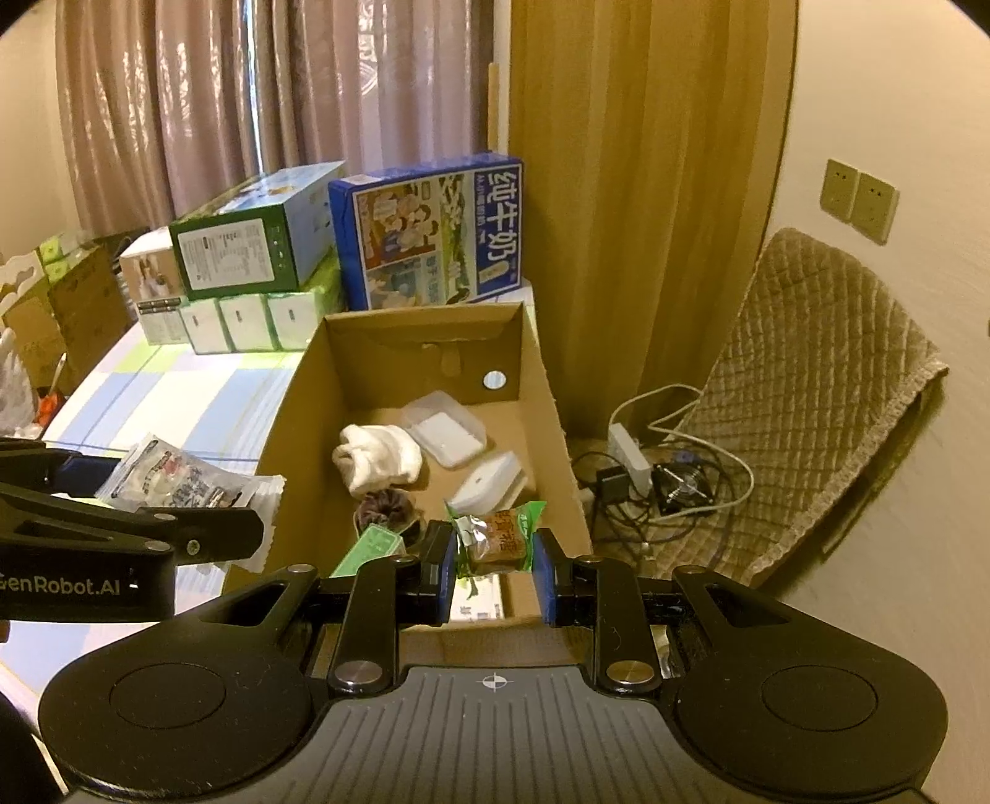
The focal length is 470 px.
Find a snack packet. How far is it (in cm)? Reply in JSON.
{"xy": [493, 542], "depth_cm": 14.7}
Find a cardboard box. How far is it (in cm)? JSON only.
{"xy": [434, 232], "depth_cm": 61.9}
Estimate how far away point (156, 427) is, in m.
0.522
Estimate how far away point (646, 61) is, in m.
0.544
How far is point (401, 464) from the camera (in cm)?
44.4
